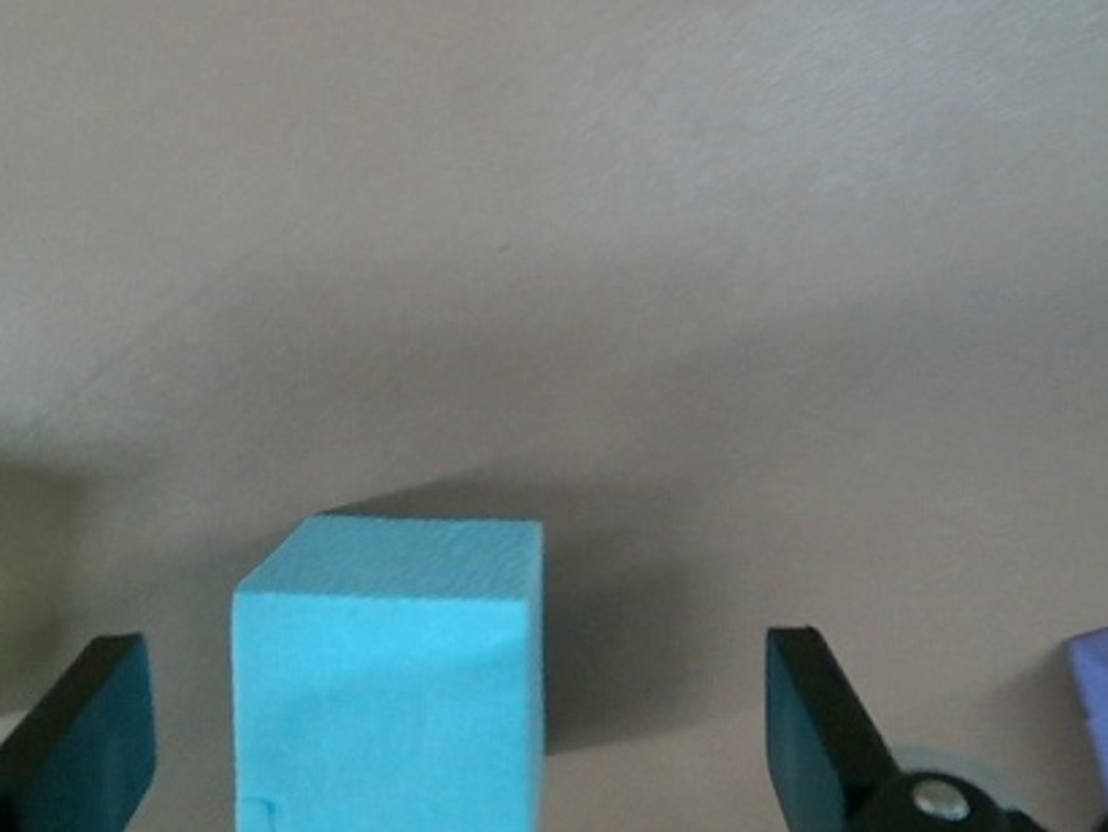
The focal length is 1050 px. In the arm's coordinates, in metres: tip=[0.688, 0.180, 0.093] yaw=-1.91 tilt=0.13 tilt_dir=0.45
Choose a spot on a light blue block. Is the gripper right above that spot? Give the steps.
Light blue block: pixel (390, 636)
Where the gripper would land: (522, 491)
Error right in the image: about -0.020 m
Error up in the image: about -0.015 m
Image right, in the arm's axes = (cos(yaw), sin(yaw)) = (cos(-1.91), sin(-1.91)) = (-0.333, -0.943)
Image up, in the arm's axes = (-sin(yaw), cos(yaw)) = (0.943, -0.333)
Move = error right * image right + error up * image up = -0.020 * (-0.333, -0.943) + (-0.015) * (0.943, -0.333) = (-0.007, 0.024) m
New position = tip + move = (0.688, 0.180) + (-0.007, 0.024) = (0.681, 0.204) m
Length of the move = sqrt((-0.007)^2 + 0.024^2) = 0.025 m
Lined up (within 0.02 m)? 0.025 >= 0.02, so no
